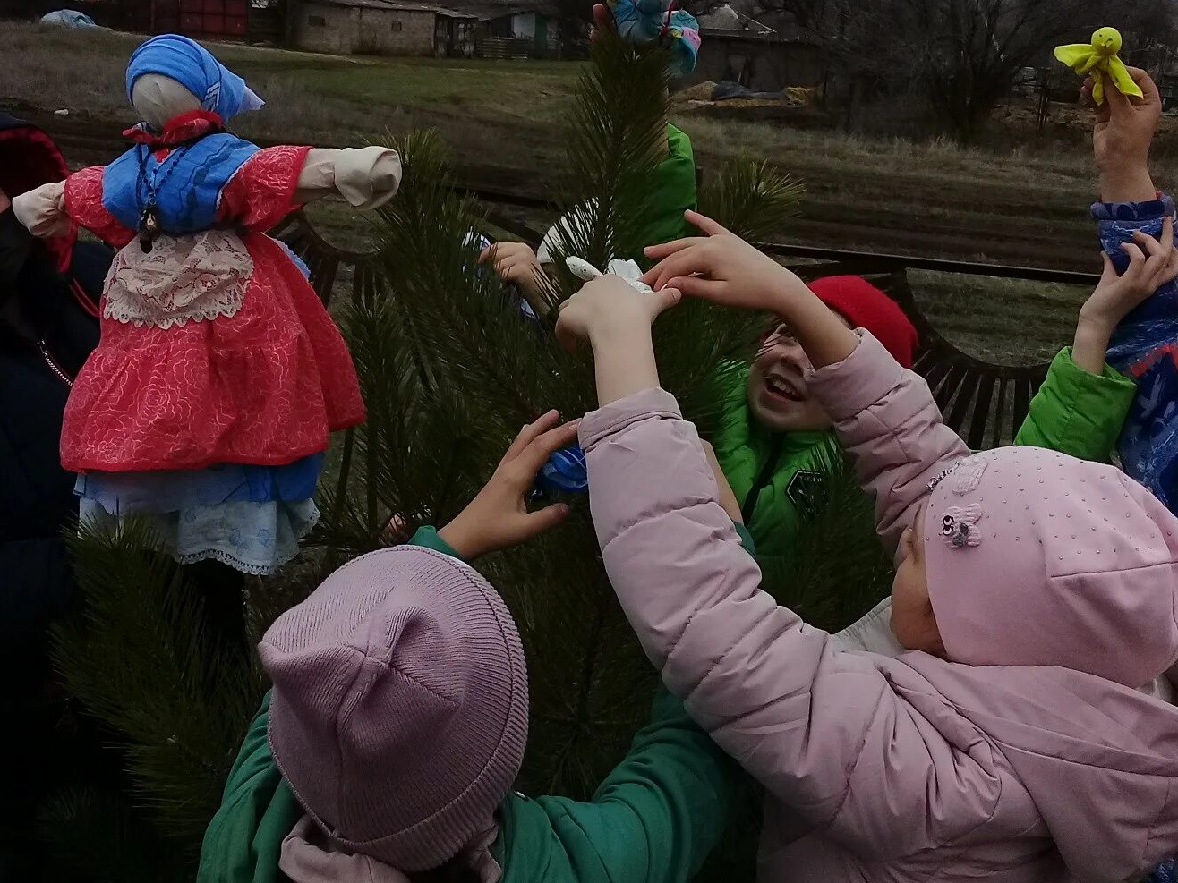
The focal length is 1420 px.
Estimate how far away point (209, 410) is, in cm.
157.6
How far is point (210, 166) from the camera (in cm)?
157.1
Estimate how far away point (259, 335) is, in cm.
160.9
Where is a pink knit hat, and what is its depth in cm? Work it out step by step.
Location: (398, 704)
Endpoints: (391, 549), (405, 869)
Size in the image = sqrt((405 - 391)^2 + (869 - 549)^2) = 320 px
Real size ≈ 21.6 cm
Distance from the camera = focal length * real size / size in the image = 1420 * 21.6 / 320 = 95.9 cm
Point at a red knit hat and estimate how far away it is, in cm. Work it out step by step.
Location: (870, 313)
Endpoints: (818, 278), (917, 350)
Size in the image = sqrt((917 - 818)^2 + (350 - 278)^2) = 122 px
Real size ≈ 14.5 cm
Distance from the camera = focal length * real size / size in the image = 1420 * 14.5 / 122 = 168.8 cm
